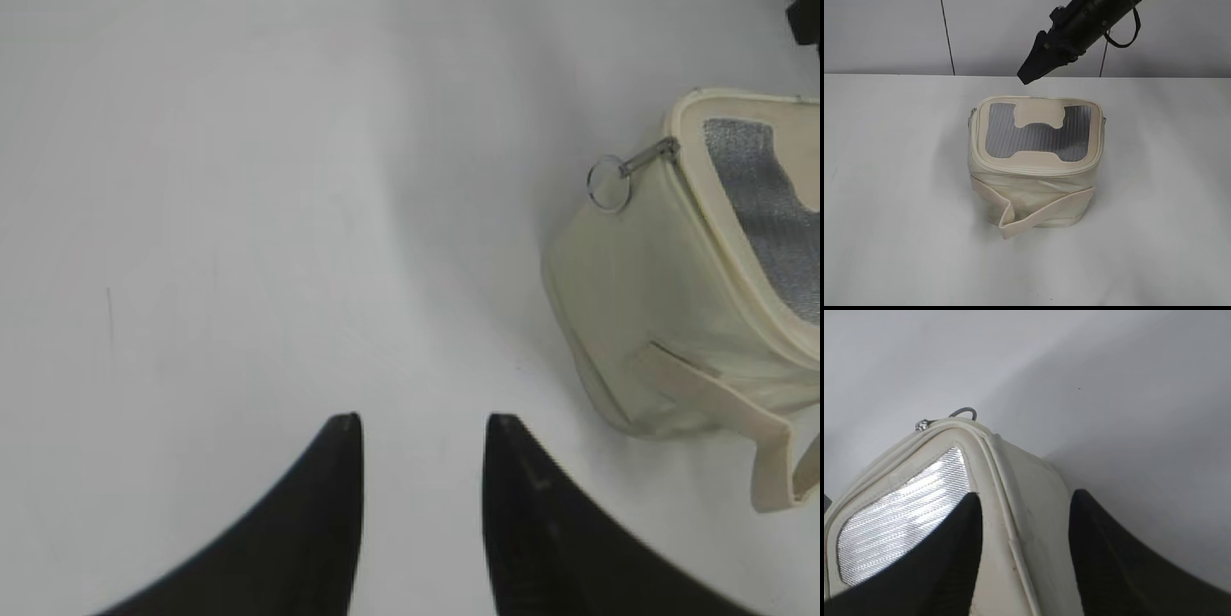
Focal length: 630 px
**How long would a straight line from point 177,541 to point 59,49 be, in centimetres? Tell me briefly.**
About 31.5 centimeters.

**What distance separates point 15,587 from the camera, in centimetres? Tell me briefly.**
The depth is 26.9 centimeters.

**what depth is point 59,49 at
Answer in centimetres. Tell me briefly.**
About 40.7 centimeters from the camera.

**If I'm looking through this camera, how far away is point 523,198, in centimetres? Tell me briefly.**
It's roughly 43.8 centimeters from the lens.

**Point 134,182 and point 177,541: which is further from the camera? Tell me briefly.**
Point 134,182, I'd say.

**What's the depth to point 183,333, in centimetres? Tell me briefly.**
That's 33.7 centimeters.

